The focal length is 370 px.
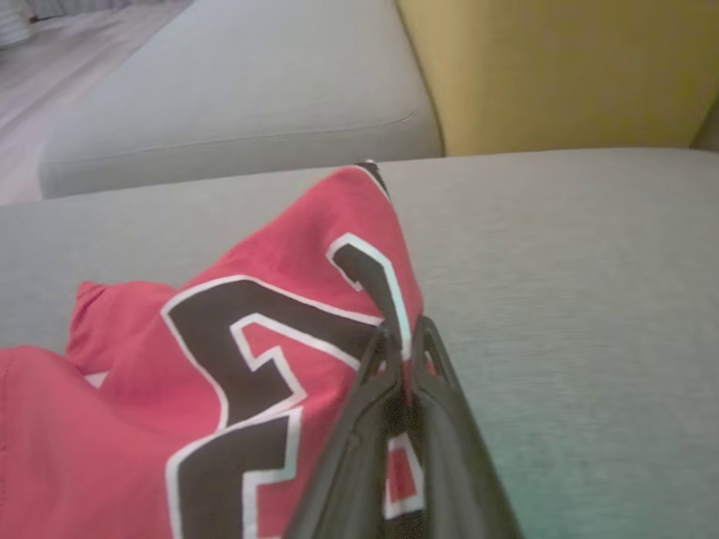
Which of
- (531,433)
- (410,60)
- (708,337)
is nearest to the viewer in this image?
(531,433)

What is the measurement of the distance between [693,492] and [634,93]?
1.359ft

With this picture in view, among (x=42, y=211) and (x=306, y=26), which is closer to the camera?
(x=42, y=211)

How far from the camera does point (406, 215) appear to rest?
10.47 inches

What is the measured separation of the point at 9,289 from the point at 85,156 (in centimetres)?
32.1

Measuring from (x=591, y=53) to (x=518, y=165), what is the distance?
0.533 feet

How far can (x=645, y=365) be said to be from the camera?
0.163 metres

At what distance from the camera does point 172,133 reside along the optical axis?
507 mm

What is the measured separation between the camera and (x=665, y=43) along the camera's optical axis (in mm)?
343

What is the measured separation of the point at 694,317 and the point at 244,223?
0.960 ft

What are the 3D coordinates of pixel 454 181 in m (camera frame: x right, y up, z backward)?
(0.078, 0.072, -0.300)

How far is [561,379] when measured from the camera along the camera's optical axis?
16.4 cm

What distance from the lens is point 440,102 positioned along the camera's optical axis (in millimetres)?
523

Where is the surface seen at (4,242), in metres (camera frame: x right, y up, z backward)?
(-0.277, 0.020, -0.311)

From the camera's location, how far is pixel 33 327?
23.0 cm

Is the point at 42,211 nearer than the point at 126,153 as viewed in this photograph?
Yes

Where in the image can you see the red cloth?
(237, 358)

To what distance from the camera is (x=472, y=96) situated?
42.6 centimetres
